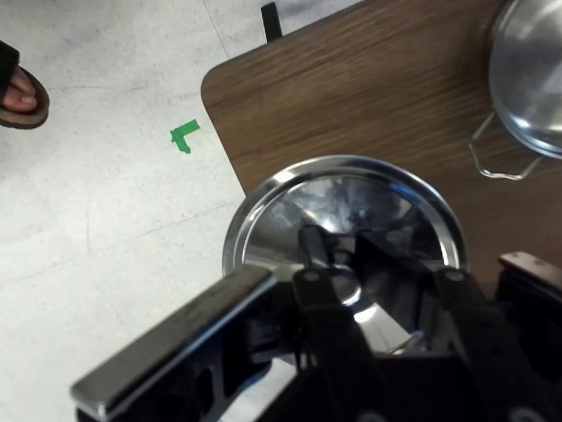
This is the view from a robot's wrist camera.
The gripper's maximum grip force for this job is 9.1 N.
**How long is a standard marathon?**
A standard marathon is about 42.2 kilometres long.

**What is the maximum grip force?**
The maximum grip force is 9.1 N.

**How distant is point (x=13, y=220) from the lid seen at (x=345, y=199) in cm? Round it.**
around 123 cm

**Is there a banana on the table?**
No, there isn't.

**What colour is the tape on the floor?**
The tape on the floor is green.

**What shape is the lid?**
Round.

